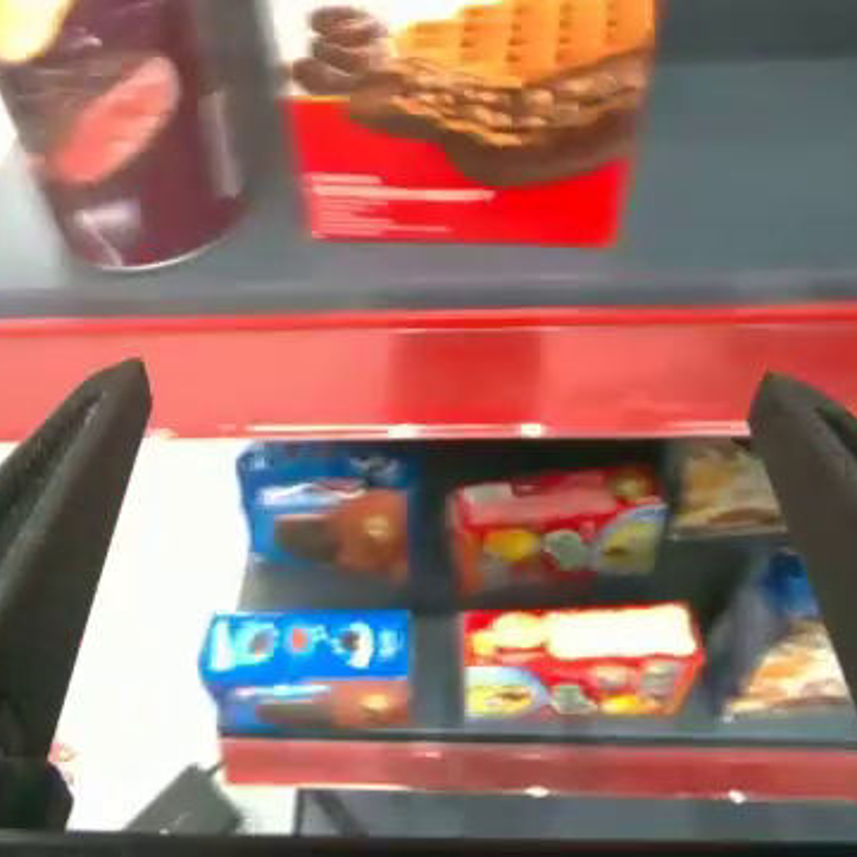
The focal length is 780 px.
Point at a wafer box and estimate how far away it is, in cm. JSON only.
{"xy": [465, 103], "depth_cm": 20.5}
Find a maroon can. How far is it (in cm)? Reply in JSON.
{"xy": [110, 82], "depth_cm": 20.4}
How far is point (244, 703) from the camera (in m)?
0.49
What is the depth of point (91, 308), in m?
0.24
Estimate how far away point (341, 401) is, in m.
0.24
